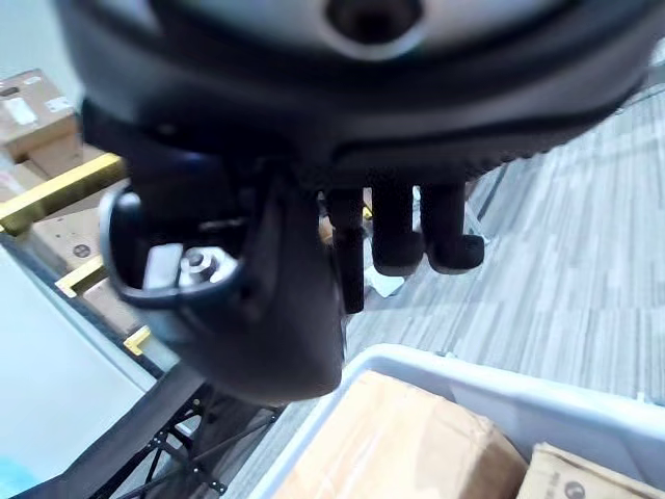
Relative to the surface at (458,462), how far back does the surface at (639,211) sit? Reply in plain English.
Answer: The difference in camera distance, the surface at (639,211) minus the surface at (458,462), is 77.2cm.
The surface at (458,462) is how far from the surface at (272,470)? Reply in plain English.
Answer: The direct distance between the surface at (272,470) and the surface at (458,462) works out to 16.0cm.
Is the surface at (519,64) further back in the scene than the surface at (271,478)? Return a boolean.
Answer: False
